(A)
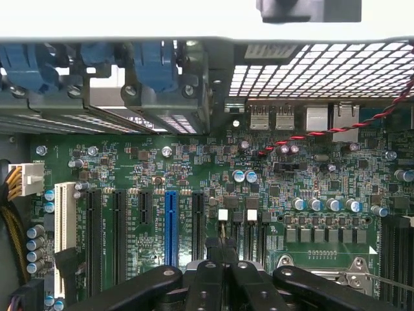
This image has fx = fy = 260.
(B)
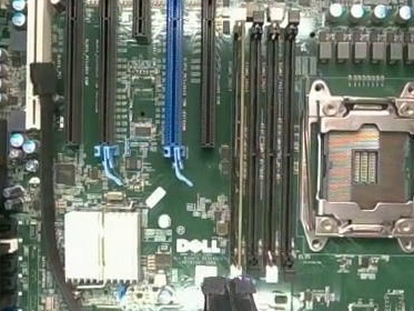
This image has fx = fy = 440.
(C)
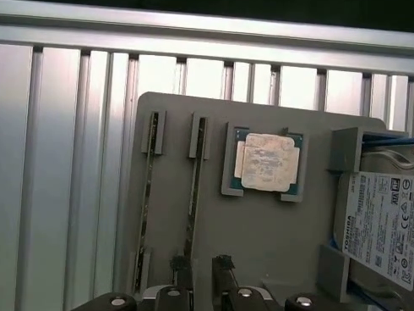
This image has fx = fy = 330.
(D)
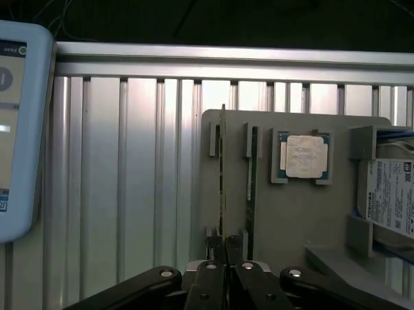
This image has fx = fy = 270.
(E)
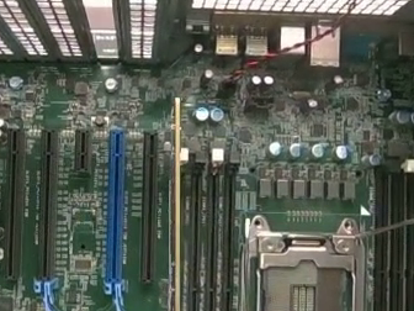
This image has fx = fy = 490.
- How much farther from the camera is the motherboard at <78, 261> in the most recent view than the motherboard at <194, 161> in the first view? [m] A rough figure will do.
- 0.09 m
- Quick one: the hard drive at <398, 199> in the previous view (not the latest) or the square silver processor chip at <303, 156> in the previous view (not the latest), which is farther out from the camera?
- the square silver processor chip
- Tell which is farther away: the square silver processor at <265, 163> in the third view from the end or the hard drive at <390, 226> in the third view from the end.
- the square silver processor
